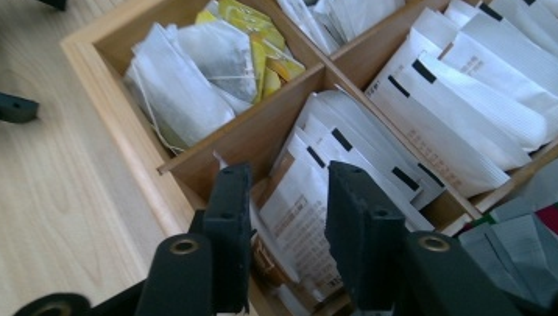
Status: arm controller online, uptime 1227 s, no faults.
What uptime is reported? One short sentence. The reported uptime is 1227 s.
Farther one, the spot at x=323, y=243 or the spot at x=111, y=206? The spot at x=111, y=206
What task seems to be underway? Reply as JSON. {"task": "picking a packet from a divided wooden box"}
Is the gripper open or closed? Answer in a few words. It is open.
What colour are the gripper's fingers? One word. Black
